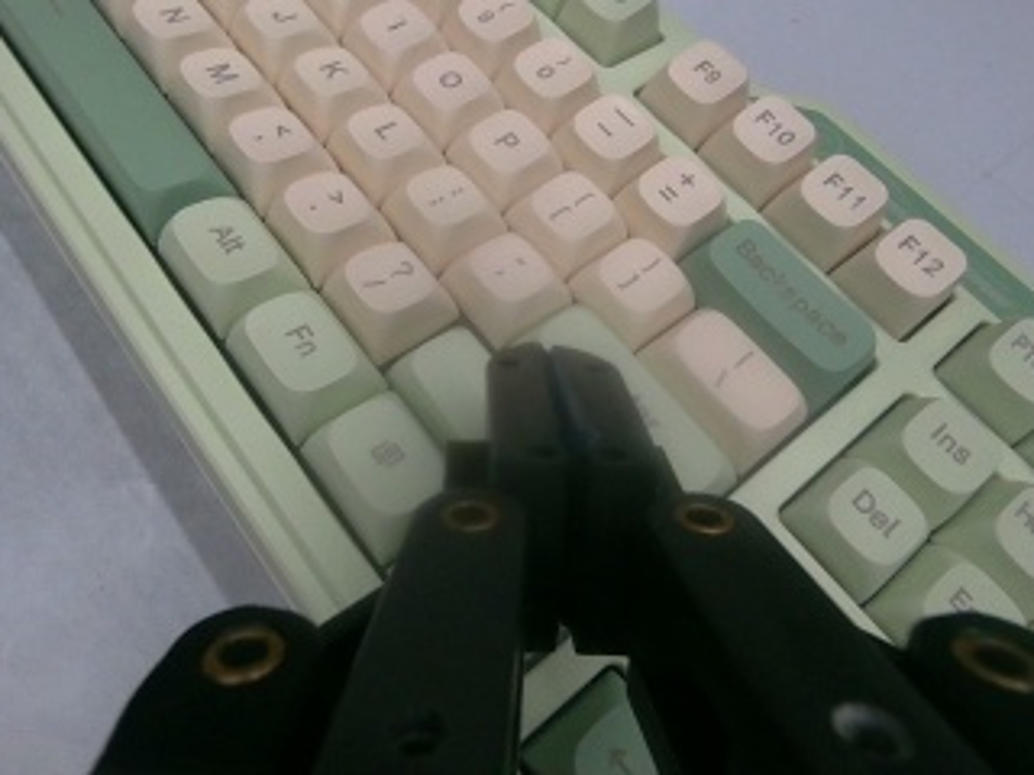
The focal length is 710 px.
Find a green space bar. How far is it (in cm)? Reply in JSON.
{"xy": [156, 169], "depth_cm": 12.3}
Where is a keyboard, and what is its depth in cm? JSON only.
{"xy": [360, 192], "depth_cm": 12.8}
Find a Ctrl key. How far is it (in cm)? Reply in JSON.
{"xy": [589, 741], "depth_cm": 8.0}
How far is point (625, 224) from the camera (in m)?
0.13
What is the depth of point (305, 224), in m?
0.12
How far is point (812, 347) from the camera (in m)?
0.12
